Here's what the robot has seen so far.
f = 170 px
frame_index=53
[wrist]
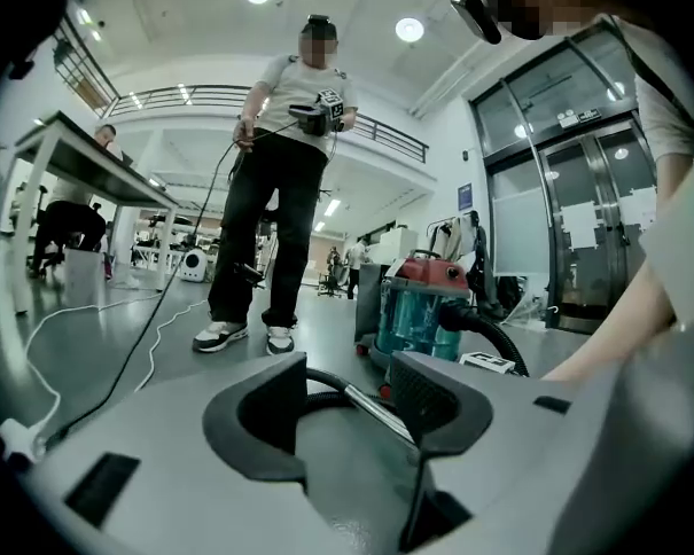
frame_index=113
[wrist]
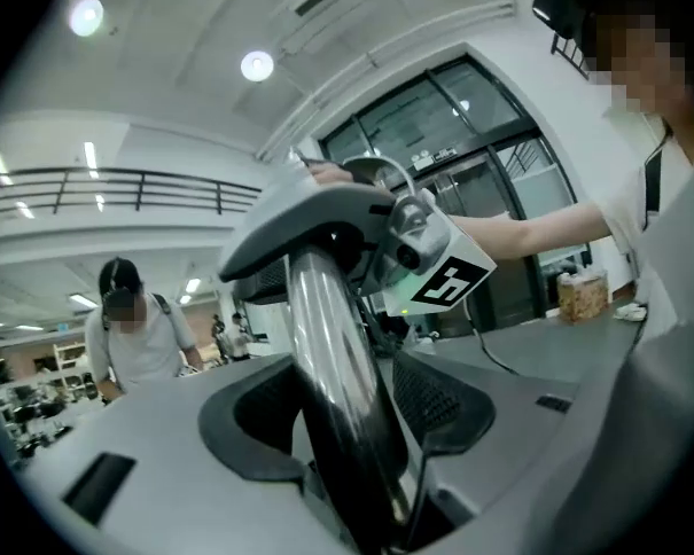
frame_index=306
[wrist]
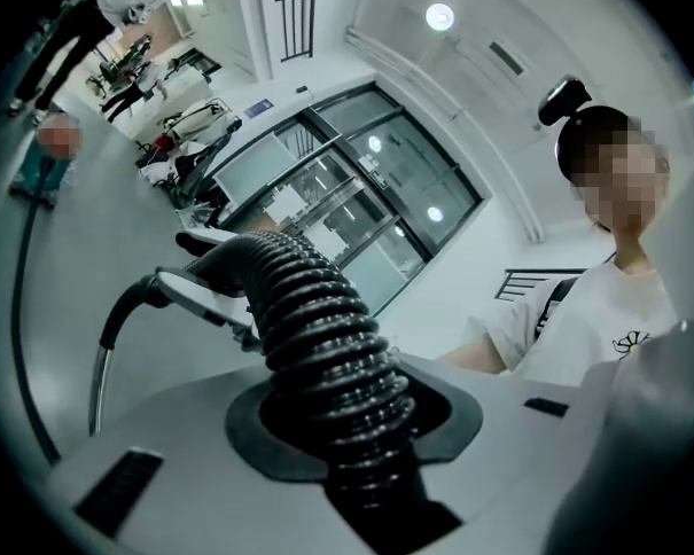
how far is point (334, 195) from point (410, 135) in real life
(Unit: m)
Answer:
roughly 2.27 metres
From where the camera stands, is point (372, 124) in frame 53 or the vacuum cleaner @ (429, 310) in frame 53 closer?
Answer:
the vacuum cleaner @ (429, 310) in frame 53
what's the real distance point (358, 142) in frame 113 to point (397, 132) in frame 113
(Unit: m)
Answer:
roughly 0.82 metres
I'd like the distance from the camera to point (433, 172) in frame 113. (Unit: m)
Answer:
roughly 2.24 metres
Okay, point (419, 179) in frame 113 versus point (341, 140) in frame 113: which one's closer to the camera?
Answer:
point (419, 179) in frame 113
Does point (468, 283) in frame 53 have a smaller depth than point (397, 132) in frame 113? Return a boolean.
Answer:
true
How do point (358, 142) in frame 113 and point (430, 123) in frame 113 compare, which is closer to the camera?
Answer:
point (430, 123) in frame 113
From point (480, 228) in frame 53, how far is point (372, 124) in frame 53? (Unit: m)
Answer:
roughly 3.06 metres
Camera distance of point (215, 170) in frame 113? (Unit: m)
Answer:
roughly 2.49 metres
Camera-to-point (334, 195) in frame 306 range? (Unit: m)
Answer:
roughly 2.62 metres
